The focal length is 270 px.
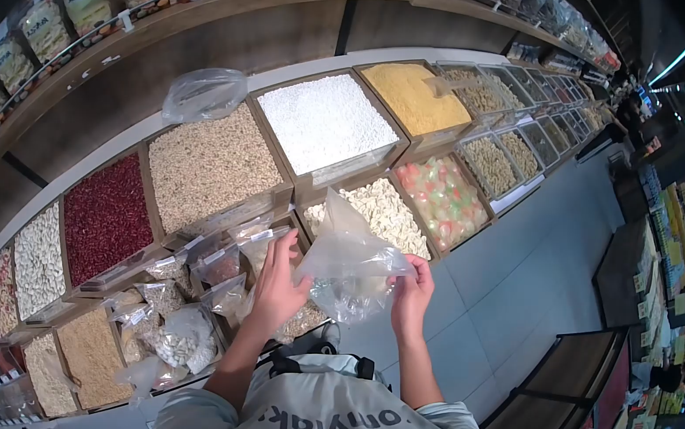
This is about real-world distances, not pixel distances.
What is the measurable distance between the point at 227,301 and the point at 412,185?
671 mm

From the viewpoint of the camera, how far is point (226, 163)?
621 mm

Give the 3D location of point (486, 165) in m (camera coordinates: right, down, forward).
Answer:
(0.641, -0.225, 1.058)

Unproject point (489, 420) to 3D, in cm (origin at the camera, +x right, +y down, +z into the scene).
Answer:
(118.4, 154.2, 137.6)

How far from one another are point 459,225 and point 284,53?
0.835m

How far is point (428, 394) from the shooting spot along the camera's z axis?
1.279ft

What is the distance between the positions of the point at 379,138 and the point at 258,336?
1.924ft

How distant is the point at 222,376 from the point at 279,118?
62.4cm

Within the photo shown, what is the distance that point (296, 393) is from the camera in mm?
363

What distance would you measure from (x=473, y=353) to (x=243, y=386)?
1.806 m

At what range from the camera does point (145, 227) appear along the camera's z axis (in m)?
0.526

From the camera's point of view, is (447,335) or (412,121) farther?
(447,335)

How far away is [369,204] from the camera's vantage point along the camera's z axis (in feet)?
2.532

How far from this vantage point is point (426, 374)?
0.397 m

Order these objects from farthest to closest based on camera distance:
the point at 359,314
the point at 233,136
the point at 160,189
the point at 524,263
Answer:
the point at 524,263 → the point at 233,136 → the point at 160,189 → the point at 359,314

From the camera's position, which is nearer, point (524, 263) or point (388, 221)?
point (388, 221)

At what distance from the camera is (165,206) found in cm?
53.9

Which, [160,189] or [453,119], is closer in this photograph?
[160,189]

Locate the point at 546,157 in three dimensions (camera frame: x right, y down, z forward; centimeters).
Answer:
(123.5, -36.8, 125.6)

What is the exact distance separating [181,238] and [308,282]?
0.359 metres

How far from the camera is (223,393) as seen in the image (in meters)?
0.344

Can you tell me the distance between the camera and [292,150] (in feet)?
2.170

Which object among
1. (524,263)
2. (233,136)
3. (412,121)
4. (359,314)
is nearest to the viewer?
(359,314)
